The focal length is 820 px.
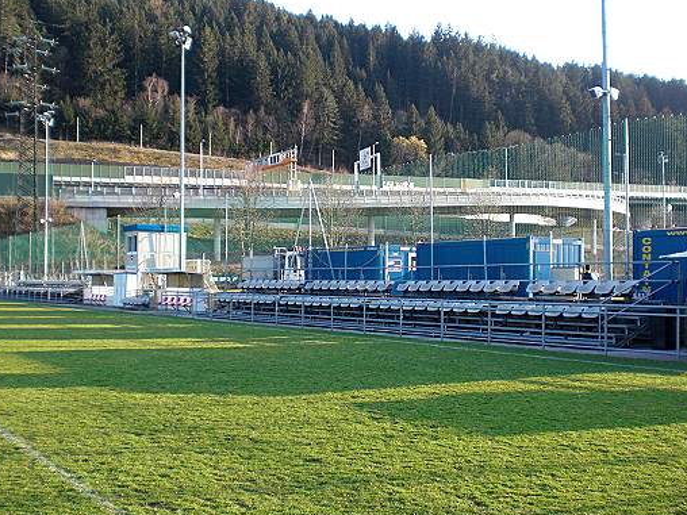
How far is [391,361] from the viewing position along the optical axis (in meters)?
17.6

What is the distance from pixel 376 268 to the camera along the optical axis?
36.7 metres

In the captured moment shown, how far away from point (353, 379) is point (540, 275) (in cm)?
1553

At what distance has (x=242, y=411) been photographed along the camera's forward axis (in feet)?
36.3

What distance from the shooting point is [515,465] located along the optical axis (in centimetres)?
800

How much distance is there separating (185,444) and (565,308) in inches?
574

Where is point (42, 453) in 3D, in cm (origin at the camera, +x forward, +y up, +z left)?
(835, -199, 306)

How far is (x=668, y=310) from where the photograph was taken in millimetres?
20109

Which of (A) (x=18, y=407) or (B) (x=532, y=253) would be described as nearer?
(A) (x=18, y=407)

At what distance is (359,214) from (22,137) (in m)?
30.6

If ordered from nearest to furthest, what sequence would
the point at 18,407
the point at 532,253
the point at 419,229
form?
1. the point at 18,407
2. the point at 532,253
3. the point at 419,229

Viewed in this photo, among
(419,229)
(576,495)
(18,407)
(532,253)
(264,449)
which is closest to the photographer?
(576,495)

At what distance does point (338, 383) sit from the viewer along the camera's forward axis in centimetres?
1409

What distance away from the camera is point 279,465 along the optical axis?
793 centimetres

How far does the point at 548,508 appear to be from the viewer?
6.53 m

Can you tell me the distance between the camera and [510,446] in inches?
349

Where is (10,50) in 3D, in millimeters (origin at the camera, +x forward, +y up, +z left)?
(68540, 17320, 27902)

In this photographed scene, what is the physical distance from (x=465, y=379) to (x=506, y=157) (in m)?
44.6

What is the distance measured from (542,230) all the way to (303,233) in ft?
67.0

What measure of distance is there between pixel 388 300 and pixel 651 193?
22688 mm

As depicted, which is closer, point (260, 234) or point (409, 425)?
point (409, 425)

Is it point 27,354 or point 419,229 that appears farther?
point 419,229

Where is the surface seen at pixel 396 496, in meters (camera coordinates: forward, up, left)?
(6.87, -2.01, -0.45)
